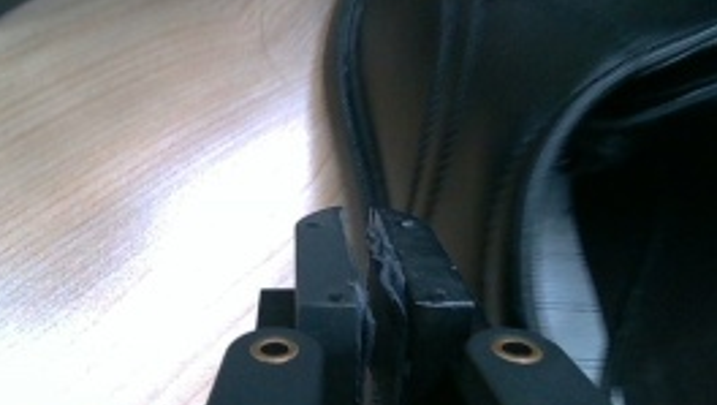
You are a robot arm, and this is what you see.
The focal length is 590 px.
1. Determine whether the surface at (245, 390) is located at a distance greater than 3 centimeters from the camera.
yep
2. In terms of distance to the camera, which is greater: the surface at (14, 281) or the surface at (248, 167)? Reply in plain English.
That would be the surface at (248, 167).
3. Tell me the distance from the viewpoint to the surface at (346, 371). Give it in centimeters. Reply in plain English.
I'd say 8.0 centimeters.
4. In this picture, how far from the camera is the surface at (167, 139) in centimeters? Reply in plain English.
Roughly 17.2 centimeters from the viewpoint.
